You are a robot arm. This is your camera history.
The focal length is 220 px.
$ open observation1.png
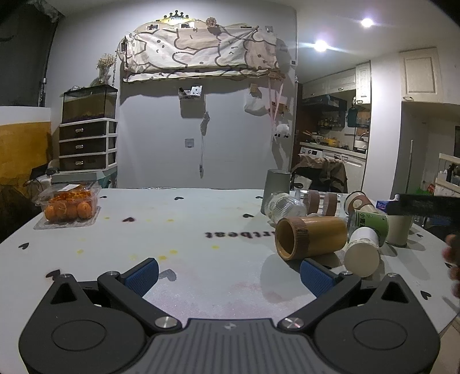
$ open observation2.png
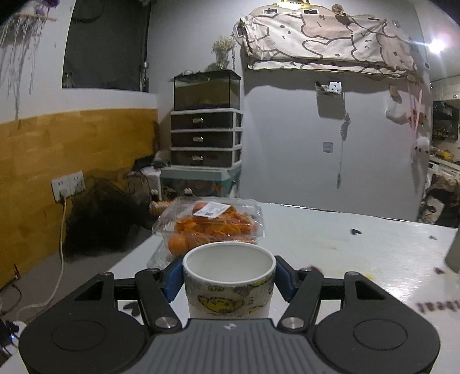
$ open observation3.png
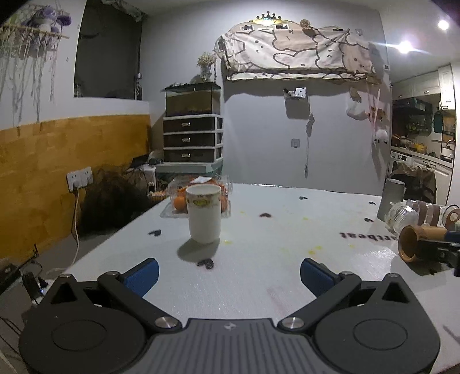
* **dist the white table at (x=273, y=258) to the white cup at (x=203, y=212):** 145 mm
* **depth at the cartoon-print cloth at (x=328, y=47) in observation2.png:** 772 mm
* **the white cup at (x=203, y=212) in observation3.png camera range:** 372 mm
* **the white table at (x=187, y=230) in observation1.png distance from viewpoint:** 440 mm
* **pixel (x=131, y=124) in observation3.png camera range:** 1211 mm
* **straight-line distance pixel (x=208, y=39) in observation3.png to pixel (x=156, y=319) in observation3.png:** 1597 mm
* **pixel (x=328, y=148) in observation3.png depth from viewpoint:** 1212 mm
